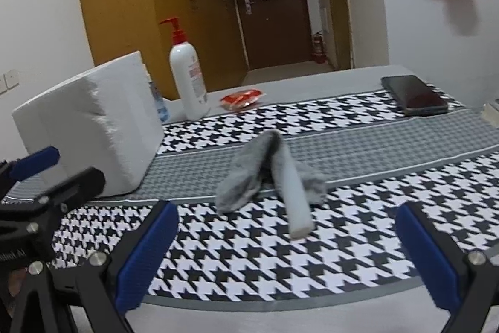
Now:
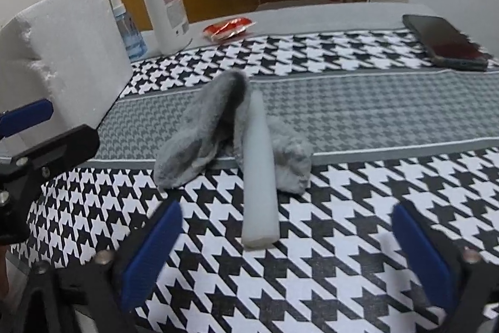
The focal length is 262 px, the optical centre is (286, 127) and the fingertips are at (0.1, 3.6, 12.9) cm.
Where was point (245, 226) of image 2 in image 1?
[290, 226]
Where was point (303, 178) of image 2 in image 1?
[323, 194]
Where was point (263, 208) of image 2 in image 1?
[301, 214]
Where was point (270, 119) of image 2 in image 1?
[295, 162]
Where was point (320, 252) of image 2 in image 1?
[340, 234]
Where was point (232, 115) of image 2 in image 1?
[270, 160]
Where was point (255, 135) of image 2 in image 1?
[288, 172]
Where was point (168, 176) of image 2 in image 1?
[228, 203]
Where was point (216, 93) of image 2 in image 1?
[260, 146]
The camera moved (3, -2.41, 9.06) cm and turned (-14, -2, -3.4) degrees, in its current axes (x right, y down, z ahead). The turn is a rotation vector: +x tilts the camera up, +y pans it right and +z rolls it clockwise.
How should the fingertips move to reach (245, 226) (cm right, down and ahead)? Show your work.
Same point in image 1: (290, 226)
Lens distortion: small
With the camera's turn undone = (290, 226) rotated by (14, 2, 3.4) degrees = (295, 158)
Shift in y = 158 - 226 = -68 px
Pixels from centre = 158 - 127 = 31 px
Depth = (focal length · move down - pixels from centre · move ahead) / shift = (262 · (-2.41) - 31 · 9.06) / (-68) = (-631.42 - 280.86) / (-68) = -912.28 / (-68) = 13.4 cm
Right of the camera ≈ -2.2 cm
Down from the camera ≈ 5.4 cm
Offset = (right, down, depth) - fingertips = (-2.2, 5.4, 13.4) - (0.1, 3.6, 12.9) = (-2.3, 1.8, 0.5) cm
Between the fingers? maybe
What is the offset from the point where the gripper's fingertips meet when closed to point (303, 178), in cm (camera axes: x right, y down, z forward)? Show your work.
Same point in image 1: (323, 194)
Lens distortion: small
With the camera's turn undone = (323, 194) rotated by (14, 2, 3.4) degrees = (329, 131)
Shift in y = 131 - 178 = -47 px
Pixels from centre = 131 - 127 = 4 px
Depth = (focal length · move down - pixels from centre · move ahead) / shift = (262 · (-2.41) - 4 · 9.06) / (-47) = (-631.42 - 36.24) / (-47) = -667.66 / (-47) = 14.2 cm
Right of the camera = (x - centre x) · depth / focal length = (303 - 286) · 14.2 / 262 = 0.9 cm
Down from the camera = (y - centre y) · depth / focal length = (178 - 127) · 14.2 / 262 = 2.8 cm
Offset = (right, down, depth) - fingertips = (0.9, 2.8, 14.2) - (0.1, 3.6, 12.9) = (0.8, -0.8, 1.3) cm
Between the fingers? maybe
